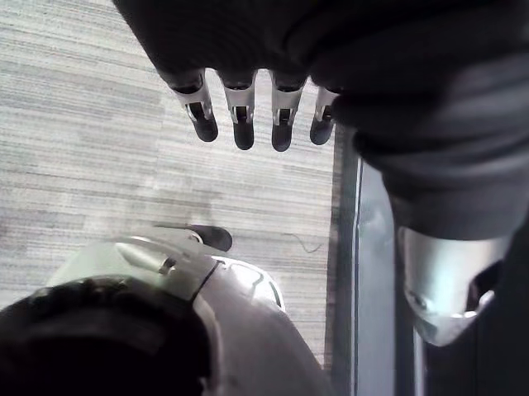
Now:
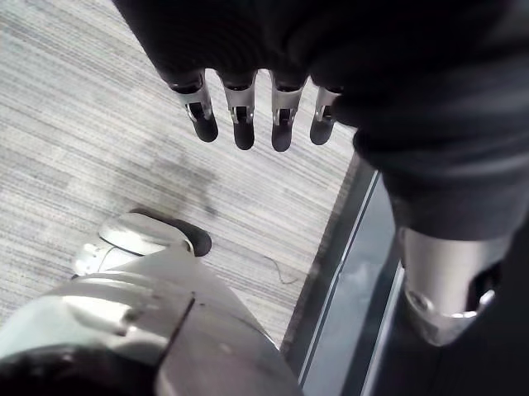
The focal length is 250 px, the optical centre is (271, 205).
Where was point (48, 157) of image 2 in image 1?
[57, 205]
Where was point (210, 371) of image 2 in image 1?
moved
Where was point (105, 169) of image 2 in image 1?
[112, 199]
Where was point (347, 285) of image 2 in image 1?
[368, 232]
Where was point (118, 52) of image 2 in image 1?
[86, 88]
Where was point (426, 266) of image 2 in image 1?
on the gripper
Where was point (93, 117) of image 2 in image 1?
[85, 155]
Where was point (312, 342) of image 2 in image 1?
[352, 294]
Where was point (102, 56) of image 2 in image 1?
[74, 96]
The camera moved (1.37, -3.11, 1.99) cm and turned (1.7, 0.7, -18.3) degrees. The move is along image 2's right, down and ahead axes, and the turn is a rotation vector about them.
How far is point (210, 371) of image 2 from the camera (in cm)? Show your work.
Match in image 1: it moved, so can't triangulate
Estimated depth ≈ 9.4 cm
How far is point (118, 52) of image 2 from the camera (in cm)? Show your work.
Match in image 1: (86, 88)
Lens distortion: small
With the camera's turn undone = (86, 88) rotated by (-1.7, -0.7, 18.3) degrees = (129, 44)
Parallax in x = 129 - 118 = 11 px
Pixels from centre = 129 - 271 = -142 px
Depth = (focal length · move right - pixels from centre · move ahead) / parallax = (250 · 1.37 - (-142) · 1.99) / 11 = (342.5 - (-282.58)) / 11 = 625.08 / 11 = 56.8 cm
